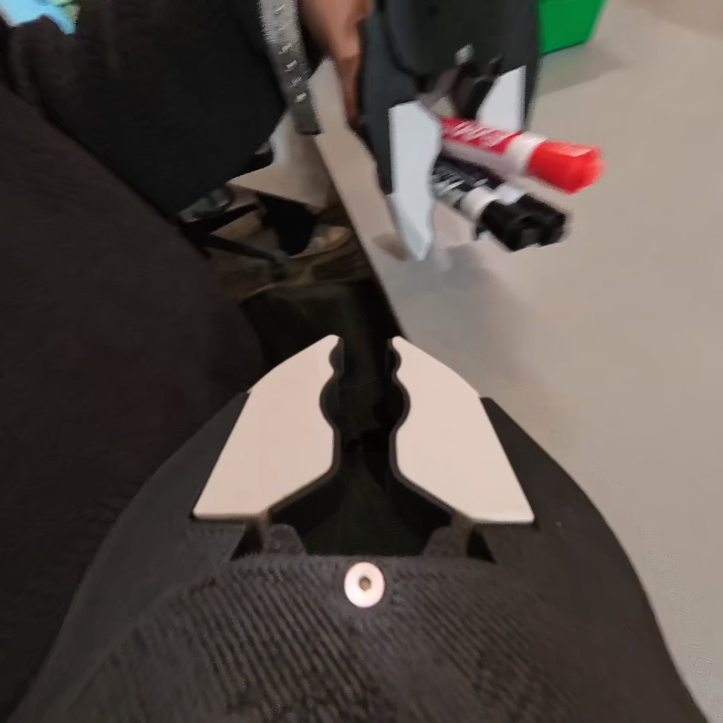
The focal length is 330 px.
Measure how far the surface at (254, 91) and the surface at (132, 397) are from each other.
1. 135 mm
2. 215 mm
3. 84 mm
2

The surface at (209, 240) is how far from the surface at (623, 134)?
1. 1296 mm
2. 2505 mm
1

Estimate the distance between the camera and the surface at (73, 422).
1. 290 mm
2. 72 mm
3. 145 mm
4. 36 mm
3

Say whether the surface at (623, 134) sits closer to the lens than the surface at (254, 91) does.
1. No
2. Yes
1

